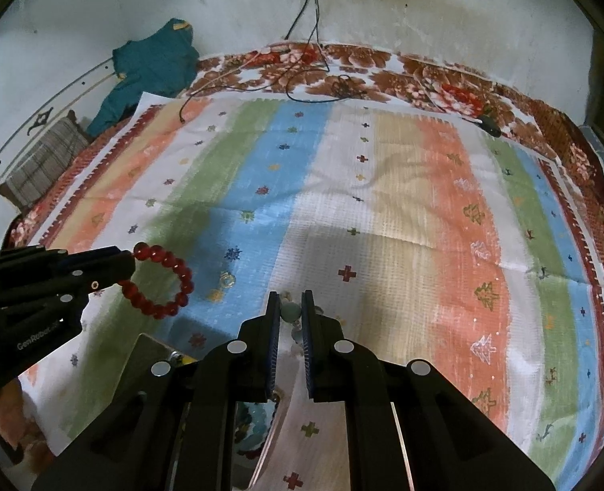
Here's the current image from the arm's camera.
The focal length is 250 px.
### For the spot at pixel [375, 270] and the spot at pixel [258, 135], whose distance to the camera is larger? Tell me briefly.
The spot at pixel [258, 135], I'd say.

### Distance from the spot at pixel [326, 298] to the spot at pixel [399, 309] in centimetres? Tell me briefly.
That's roughly 8.1 cm.

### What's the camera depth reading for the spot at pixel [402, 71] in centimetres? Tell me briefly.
I'd say 58.1 cm.

